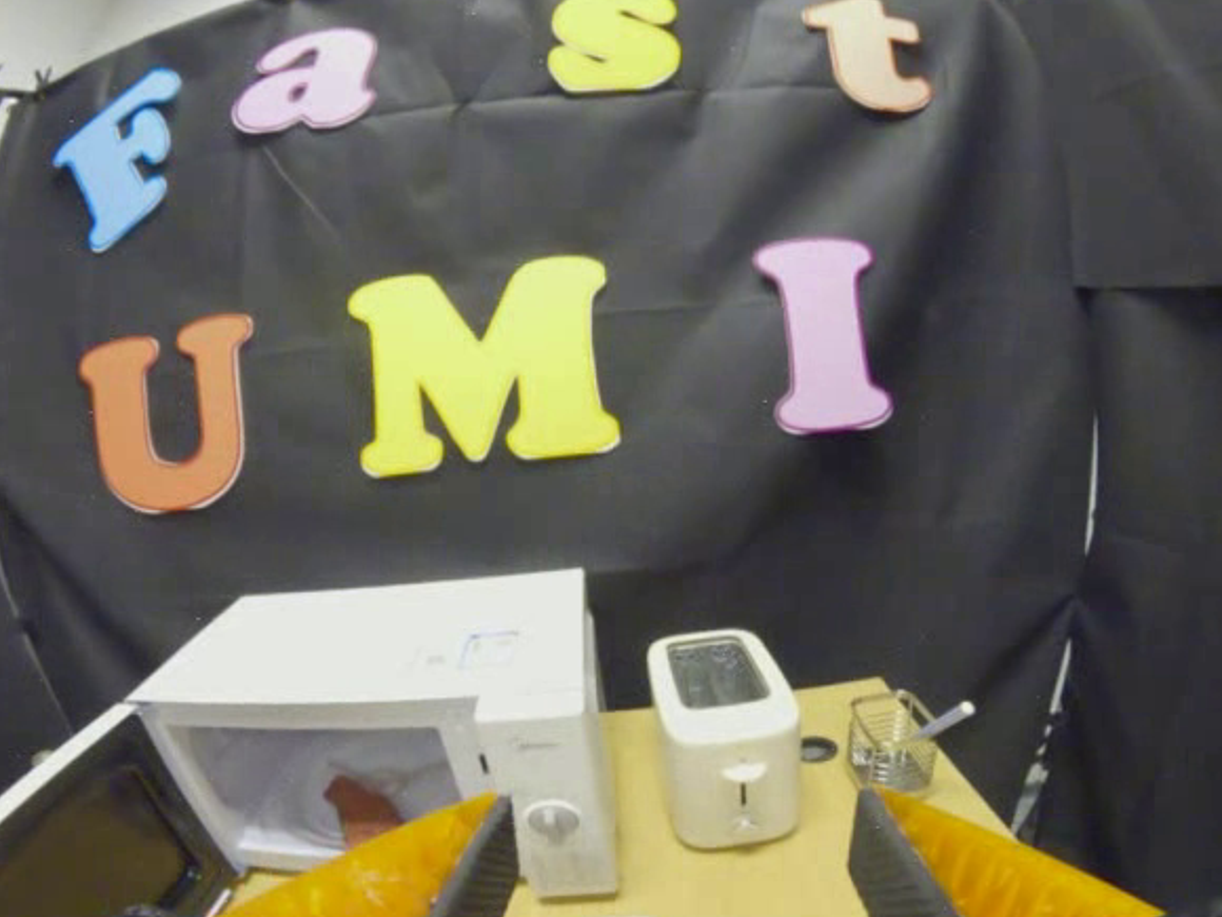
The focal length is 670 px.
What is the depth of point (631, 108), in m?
0.775
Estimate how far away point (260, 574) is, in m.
0.856
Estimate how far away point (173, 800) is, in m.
0.445
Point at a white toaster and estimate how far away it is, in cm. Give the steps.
Pixel: (719, 692)
Opposite edges: (667, 746), (796, 727)
Span in the image = sqrt((796 - 667)^2 + (746 - 727)^2) = 130 px
Actual span: about 11.9 cm
Depth = focal length * actual span / span in the image = 670 * 11.9 / 130 = 61.3 cm
